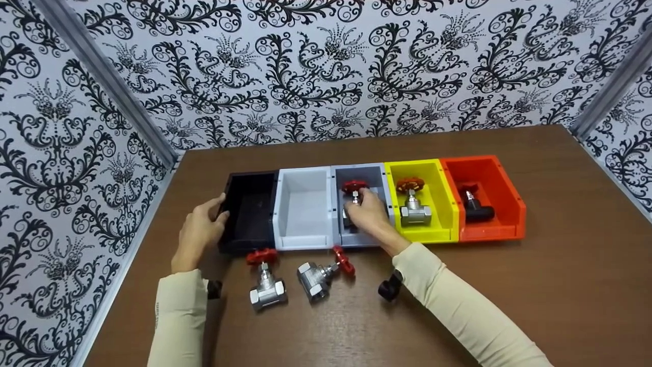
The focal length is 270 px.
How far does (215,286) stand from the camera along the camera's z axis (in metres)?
0.493

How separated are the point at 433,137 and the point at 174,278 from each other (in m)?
0.721

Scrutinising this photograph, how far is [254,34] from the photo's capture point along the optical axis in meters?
0.547

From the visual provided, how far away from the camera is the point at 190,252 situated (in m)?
0.449

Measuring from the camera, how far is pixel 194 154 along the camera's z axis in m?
0.812

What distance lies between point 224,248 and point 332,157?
399 millimetres

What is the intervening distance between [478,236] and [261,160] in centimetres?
58.8

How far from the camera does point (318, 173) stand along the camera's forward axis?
663 millimetres

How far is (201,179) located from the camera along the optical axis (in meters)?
0.758

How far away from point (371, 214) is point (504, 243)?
0.297 m

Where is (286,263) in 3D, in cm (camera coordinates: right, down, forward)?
(-7.9, 17.3, 56.1)

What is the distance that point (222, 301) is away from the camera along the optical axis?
1.698 feet

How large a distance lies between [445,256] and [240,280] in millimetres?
429

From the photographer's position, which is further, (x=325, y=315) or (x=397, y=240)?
(x=325, y=315)

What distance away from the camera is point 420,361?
42.2 cm

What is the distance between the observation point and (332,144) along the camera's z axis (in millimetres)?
800

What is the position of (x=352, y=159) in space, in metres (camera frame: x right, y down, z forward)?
(0.085, -0.064, 0.795)

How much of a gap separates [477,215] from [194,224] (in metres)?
0.565

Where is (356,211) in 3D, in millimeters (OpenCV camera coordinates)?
(61, 56, 497)
